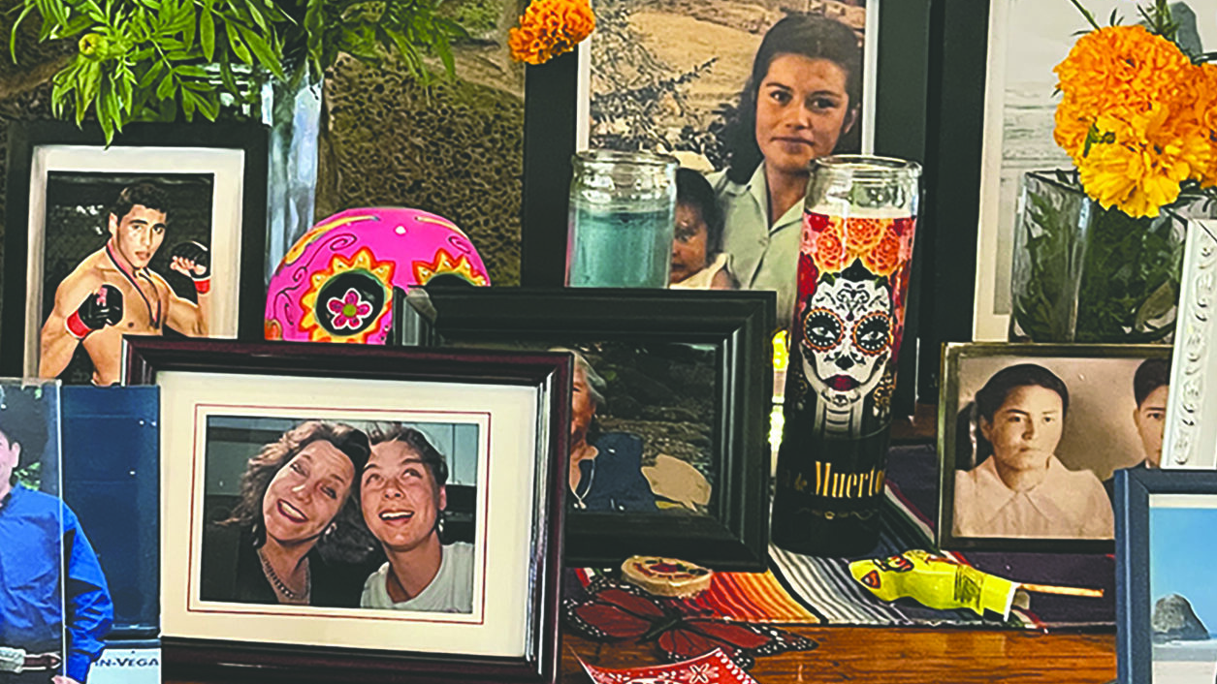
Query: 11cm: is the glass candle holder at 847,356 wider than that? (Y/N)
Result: N.
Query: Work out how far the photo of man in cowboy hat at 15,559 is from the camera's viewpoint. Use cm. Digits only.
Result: 101.9
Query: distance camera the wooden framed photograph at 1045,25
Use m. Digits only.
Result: 1.397
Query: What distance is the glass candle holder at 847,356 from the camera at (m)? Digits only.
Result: 1.225
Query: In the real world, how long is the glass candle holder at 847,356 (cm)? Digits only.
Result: 20.4
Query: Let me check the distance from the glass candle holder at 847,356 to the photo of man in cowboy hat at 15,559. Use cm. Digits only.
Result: 46.1
